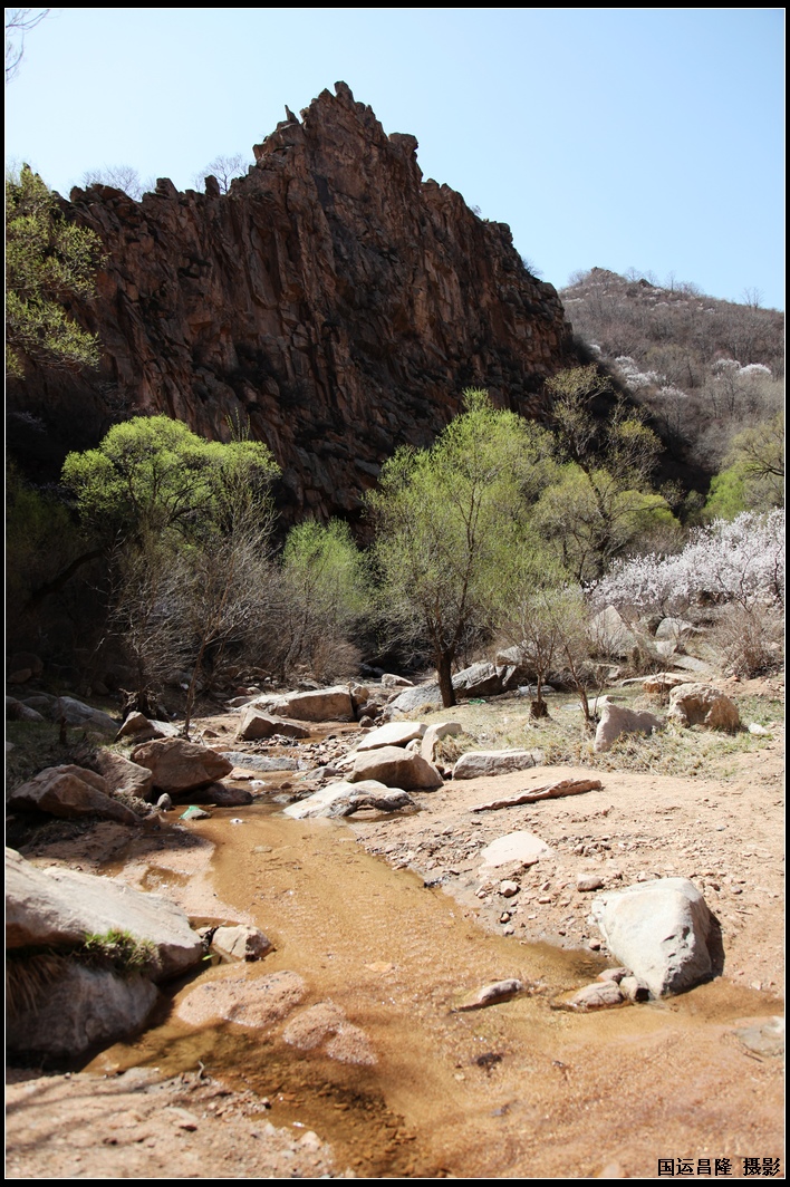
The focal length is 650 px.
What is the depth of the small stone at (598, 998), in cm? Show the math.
Edges: (565, 1003), (621, 993)
Actual size: about 33.5 cm
Size in the image = sqrt((621 - 565)^2 + (1003 - 993)^2) = 57 px
Distance = focal length * actual size / size in the image = 650 * 33.5 / 57 = 382.0 cm
